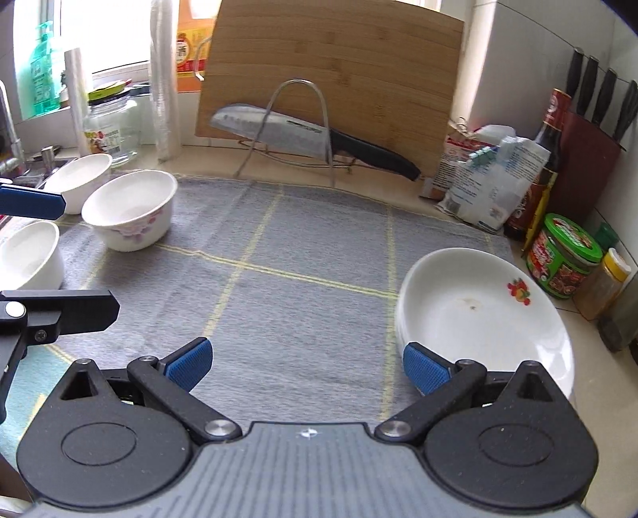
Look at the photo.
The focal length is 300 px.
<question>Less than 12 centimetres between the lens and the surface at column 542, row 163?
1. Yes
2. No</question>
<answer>2. No</answer>
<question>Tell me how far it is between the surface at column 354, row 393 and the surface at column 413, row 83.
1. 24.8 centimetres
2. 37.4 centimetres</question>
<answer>2. 37.4 centimetres</answer>
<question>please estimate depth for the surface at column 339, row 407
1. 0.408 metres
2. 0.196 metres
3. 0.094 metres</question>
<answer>2. 0.196 metres</answer>
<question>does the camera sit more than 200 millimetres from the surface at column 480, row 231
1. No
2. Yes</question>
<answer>2. Yes</answer>
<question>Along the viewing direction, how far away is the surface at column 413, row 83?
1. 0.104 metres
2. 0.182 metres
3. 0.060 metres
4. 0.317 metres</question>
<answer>4. 0.317 metres</answer>
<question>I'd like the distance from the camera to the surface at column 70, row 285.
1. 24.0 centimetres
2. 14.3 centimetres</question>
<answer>1. 24.0 centimetres</answer>
